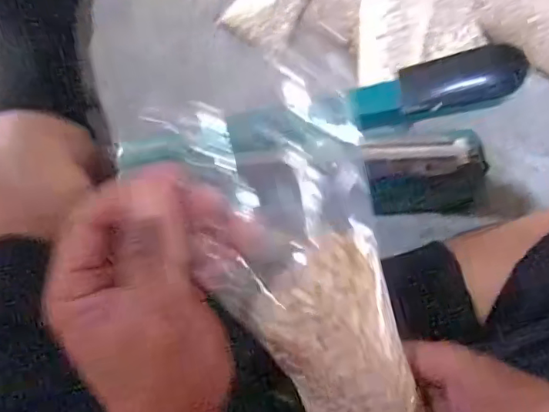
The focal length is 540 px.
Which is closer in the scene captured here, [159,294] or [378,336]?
[159,294]

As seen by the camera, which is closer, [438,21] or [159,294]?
[159,294]

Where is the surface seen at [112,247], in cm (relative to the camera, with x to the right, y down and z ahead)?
(-7.4, 1.9, 25.1)

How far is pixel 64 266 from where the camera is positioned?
254 millimetres

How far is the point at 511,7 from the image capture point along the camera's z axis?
24.94 inches

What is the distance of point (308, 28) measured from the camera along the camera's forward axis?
2.170 feet

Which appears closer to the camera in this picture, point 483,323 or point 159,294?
point 159,294

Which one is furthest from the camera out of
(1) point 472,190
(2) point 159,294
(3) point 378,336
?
(1) point 472,190

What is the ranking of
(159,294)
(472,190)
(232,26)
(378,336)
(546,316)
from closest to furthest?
(159,294)
(378,336)
(546,316)
(472,190)
(232,26)

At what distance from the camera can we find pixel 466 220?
1.995 ft

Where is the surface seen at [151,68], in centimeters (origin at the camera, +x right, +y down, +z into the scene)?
(-14.9, -16.7, 67.1)

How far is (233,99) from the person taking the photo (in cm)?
68.3

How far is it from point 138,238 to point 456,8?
21.03 inches

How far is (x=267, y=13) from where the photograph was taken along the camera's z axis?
2.148ft

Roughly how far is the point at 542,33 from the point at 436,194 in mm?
234

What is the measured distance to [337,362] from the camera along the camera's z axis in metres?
0.304

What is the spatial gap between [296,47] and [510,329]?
40.3 centimetres

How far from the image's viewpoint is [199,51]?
0.674 meters

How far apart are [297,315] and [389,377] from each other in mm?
70

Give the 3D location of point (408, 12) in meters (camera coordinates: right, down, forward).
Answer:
(0.149, -0.213, 0.603)

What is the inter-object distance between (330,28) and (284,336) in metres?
0.462

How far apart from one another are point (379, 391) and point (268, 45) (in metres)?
0.472

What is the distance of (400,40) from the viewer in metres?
0.603
